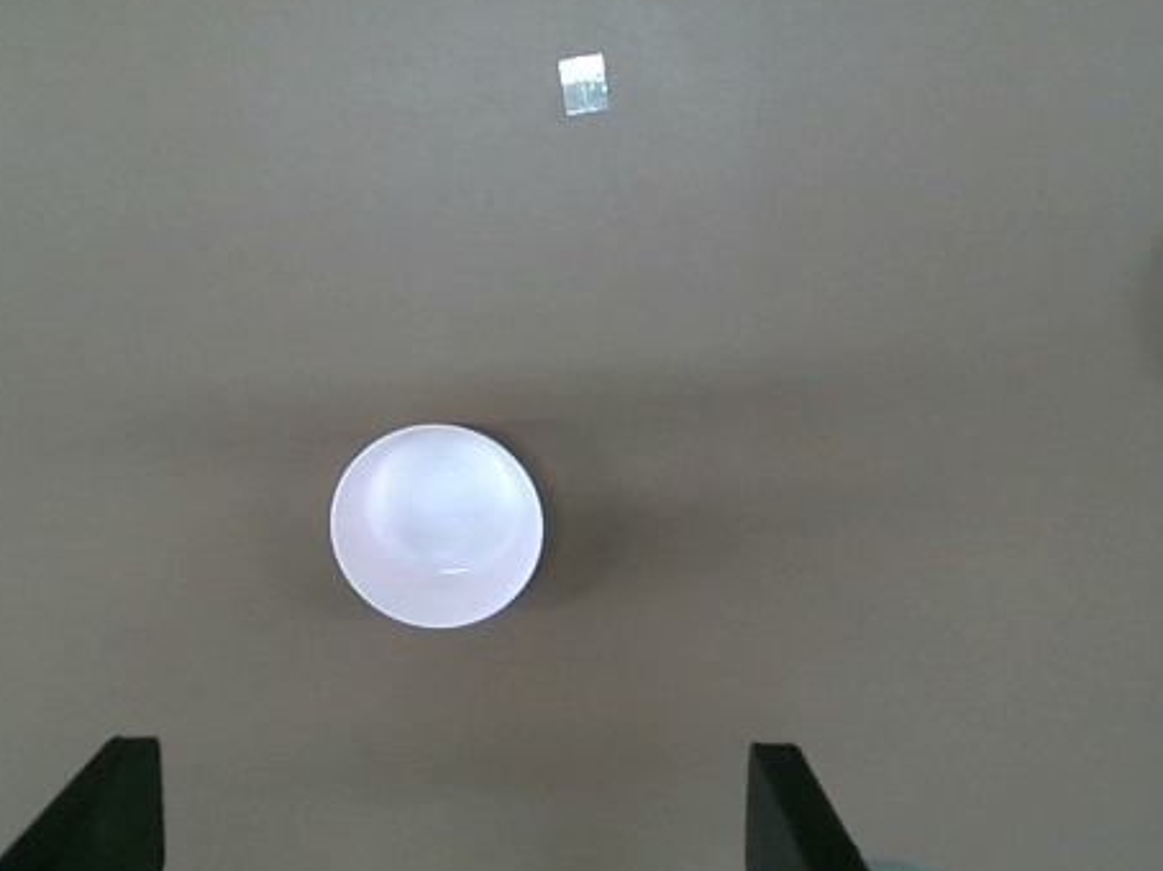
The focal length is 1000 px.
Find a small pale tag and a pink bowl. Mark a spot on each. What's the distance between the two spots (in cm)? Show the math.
Small pale tag: pixel (587, 88), depth ≈ 55.2 cm
Pink bowl: pixel (436, 526), depth ≈ 60.2 cm
Difference across the image ≈ 26.6 cm
Depth difference = 60.2 - 55.2 = 5.0 cm
Total distance = sqrt(difference across the image^2 + depth difference^2) = sqrt(26.6^2 + 5.0^2) = 27.1 cm
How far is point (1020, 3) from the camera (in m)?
0.537
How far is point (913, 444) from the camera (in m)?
0.584
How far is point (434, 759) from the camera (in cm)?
63.2
